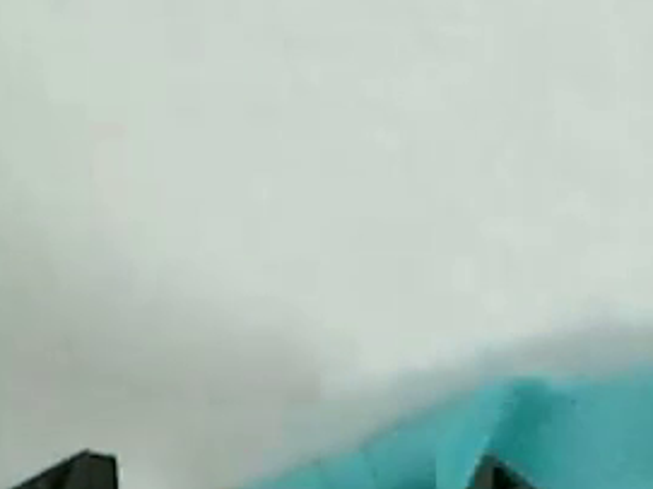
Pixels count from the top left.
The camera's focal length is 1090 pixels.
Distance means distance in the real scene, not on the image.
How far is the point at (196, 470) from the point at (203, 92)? 2 inches.
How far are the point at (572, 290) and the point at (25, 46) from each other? 3 inches.
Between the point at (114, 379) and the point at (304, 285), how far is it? 1 inch.
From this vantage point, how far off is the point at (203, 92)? 5 inches.
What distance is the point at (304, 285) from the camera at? 6 inches.
